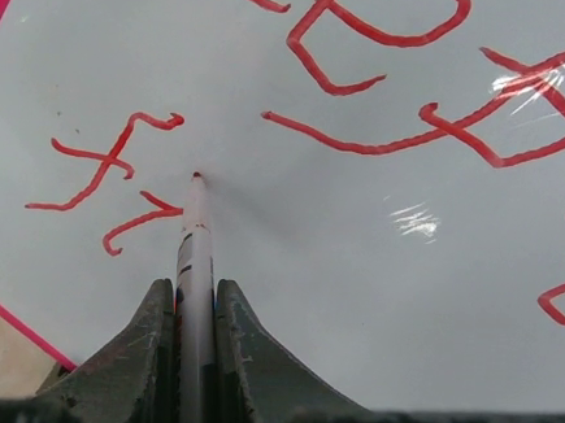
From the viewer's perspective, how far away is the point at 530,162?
158 millimetres

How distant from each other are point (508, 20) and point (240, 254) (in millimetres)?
114

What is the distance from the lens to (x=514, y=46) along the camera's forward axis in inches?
5.52

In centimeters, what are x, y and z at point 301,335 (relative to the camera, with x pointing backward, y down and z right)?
(-22.2, 4.8, 0.7)

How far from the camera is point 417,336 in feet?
0.680

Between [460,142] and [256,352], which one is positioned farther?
[460,142]

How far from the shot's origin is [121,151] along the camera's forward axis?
190 mm

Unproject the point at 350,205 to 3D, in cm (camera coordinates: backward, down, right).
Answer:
(-18.1, -0.2, 2.1)

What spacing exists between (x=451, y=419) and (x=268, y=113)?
140 mm

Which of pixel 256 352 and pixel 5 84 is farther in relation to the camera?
pixel 5 84

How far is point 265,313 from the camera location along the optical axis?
0.220m

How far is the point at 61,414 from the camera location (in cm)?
3.1

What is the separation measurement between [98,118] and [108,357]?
0.386ft

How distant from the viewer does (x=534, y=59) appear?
0.141 meters

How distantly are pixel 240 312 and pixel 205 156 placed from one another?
85 millimetres

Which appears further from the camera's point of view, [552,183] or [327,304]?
[327,304]

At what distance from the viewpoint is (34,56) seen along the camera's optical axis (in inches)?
6.81
